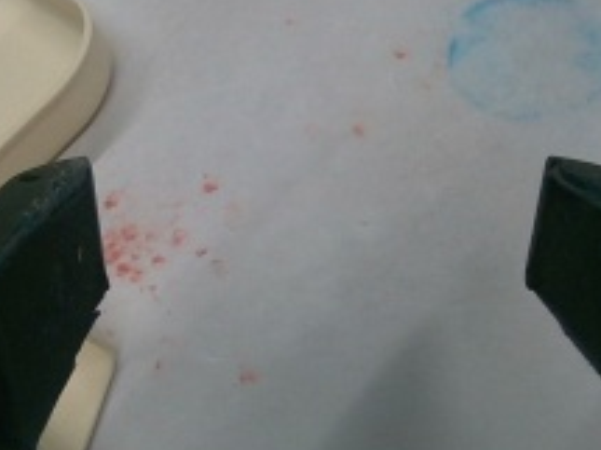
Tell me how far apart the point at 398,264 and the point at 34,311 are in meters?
0.093

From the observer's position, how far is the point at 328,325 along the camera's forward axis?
0.488ft

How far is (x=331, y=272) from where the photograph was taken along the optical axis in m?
0.155

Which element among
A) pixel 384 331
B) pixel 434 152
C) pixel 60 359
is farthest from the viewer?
pixel 434 152

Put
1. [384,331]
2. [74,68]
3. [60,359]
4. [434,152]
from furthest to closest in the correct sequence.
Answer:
[74,68] → [434,152] → [384,331] → [60,359]

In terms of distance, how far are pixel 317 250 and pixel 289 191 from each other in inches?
0.82

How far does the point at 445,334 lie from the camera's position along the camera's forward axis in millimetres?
141

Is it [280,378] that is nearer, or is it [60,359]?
[60,359]

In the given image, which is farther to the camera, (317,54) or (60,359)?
(317,54)

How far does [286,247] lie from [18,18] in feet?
0.525

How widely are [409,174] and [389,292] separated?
0.111ft

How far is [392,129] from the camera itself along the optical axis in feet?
0.563

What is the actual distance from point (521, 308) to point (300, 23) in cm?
11.7

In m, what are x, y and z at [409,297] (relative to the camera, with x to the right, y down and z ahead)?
(0.026, 0.018, 0.147)

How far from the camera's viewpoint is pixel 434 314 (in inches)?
5.65

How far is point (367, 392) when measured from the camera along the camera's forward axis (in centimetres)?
13.9

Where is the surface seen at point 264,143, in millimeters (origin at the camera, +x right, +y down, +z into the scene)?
(-11, -24, 181)

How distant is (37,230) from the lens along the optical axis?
0.084 m

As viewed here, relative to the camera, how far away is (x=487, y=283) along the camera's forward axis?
0.144 meters

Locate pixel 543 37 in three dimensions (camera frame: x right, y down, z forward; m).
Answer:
(0.069, -0.053, 0.174)

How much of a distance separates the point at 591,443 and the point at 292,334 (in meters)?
0.069

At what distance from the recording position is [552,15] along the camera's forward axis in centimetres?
17.7

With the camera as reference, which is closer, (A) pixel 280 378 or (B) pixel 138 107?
(A) pixel 280 378
